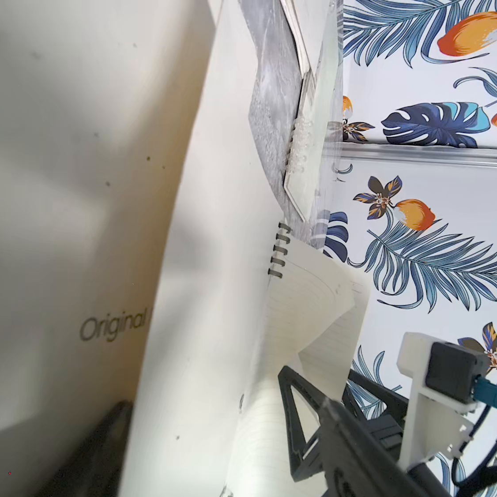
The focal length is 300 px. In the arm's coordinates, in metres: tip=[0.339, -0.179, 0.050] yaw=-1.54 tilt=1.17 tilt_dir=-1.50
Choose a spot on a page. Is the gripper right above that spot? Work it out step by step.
Page: at (261, 490)
Going straight down, the gripper lands at: (146, 384)
Gap right in the image ~ 0.086 m
Gap up in the image ~ -0.191 m
Image right, in the arm's axes = (cos(yaw), sin(yaw)) = (cos(-1.54), sin(-1.54)) = (0.031, -1.000)
Image up, in the arm's axes = (-sin(yaw), cos(yaw)) = (1.000, 0.031)
Move = gap right * image right + gap up * image up = 0.086 * (0.031, -1.000) + (-0.191) * (1.000, 0.031) = (-0.188, -0.092) m
Goal = tip + move = (0.339, -0.179) + (-0.188, -0.092) = (0.151, -0.271) m
Length of the move = sqrt((-0.188)**2 + (-0.092)**2) = 0.209 m
Lined up (within 0.02 m)? 0.209 >= 0.02, so no
